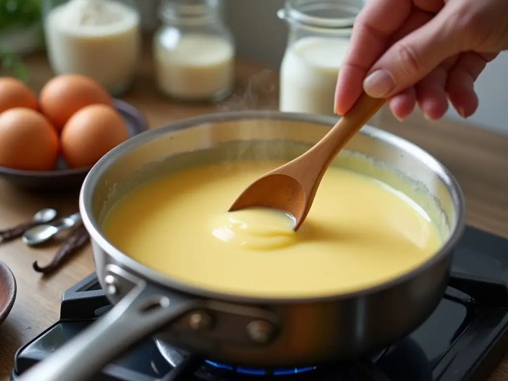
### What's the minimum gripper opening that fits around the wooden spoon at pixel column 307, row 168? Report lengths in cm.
4.1 centimetres

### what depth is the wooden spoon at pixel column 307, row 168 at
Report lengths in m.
0.601 metres

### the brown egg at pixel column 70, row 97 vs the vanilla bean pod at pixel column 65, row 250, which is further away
the brown egg

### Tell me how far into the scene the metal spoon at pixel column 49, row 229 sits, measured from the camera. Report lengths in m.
0.677 metres

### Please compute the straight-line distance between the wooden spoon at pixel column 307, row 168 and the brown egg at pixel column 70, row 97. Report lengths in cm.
24.7 centimetres

